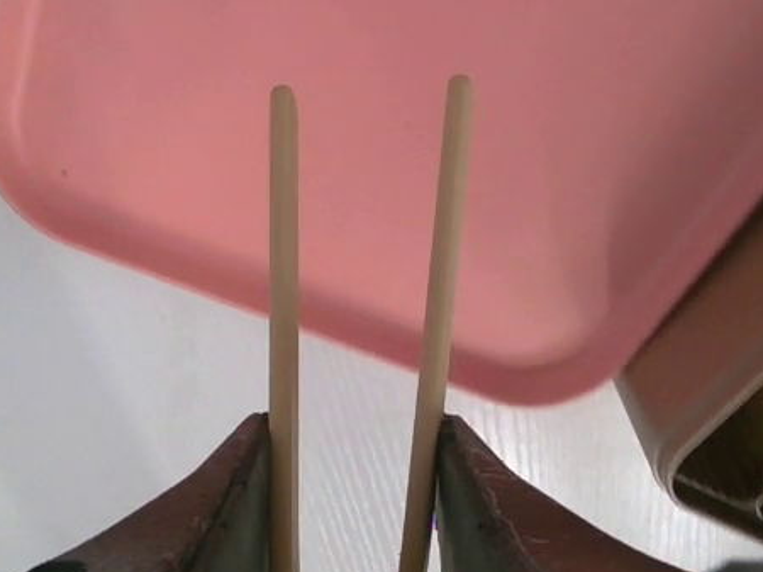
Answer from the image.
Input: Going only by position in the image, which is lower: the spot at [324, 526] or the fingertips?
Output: The spot at [324, 526]
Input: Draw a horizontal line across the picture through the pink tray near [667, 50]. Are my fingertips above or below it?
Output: Below
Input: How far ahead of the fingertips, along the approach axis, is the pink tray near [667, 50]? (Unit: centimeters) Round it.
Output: 11cm
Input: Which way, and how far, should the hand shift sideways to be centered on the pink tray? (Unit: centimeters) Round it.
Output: Right 9cm
